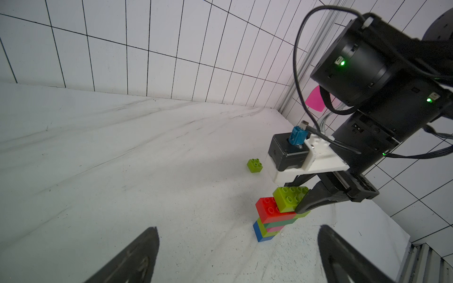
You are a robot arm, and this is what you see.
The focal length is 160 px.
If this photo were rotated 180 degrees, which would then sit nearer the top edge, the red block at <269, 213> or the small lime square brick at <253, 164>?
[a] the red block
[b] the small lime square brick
a
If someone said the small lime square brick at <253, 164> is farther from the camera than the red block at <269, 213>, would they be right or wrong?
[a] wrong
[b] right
b
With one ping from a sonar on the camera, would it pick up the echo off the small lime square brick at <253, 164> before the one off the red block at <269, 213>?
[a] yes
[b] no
b
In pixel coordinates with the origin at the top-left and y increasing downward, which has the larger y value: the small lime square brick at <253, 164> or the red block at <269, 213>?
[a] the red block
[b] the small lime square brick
a
